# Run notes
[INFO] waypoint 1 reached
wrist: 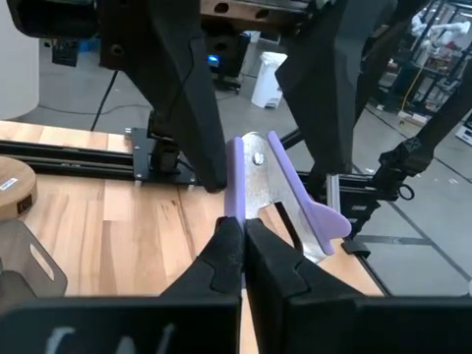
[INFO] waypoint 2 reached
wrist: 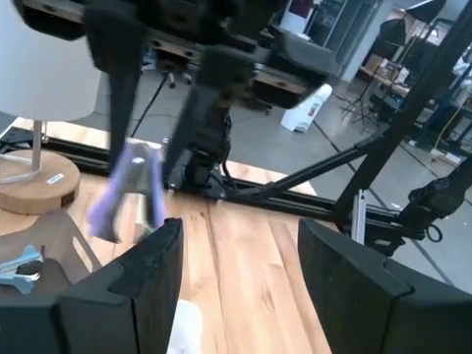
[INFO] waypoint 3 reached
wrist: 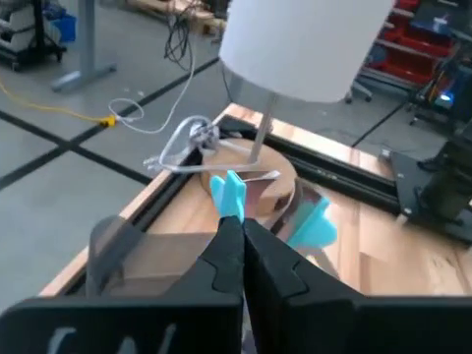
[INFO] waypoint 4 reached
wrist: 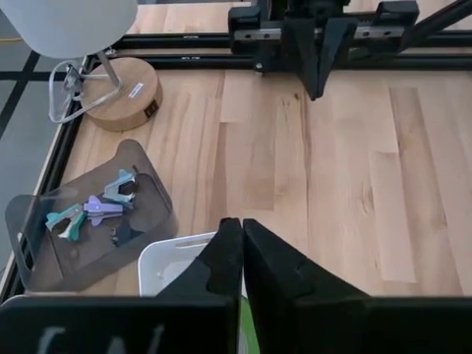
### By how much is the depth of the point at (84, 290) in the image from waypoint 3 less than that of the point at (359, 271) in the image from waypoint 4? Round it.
6 inches

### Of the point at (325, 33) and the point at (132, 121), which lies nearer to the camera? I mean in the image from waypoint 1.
The point at (325, 33)

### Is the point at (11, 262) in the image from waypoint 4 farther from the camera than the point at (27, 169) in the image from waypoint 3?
No

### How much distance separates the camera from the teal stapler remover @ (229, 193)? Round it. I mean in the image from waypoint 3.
Approx. 4 inches

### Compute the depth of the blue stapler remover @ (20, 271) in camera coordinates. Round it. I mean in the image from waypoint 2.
Approx. 15 inches

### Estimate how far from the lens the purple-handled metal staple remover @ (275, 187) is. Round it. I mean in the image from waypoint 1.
Approx. 5 inches

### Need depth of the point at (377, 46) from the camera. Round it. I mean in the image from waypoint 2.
Approx. 202 inches

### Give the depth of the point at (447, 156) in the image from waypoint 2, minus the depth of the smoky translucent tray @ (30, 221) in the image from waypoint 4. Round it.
188 inches

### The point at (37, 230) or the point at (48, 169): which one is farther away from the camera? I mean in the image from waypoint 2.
The point at (48, 169)

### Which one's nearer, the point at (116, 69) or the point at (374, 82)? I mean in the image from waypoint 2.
The point at (116, 69)

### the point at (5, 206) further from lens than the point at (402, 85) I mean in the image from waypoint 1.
No

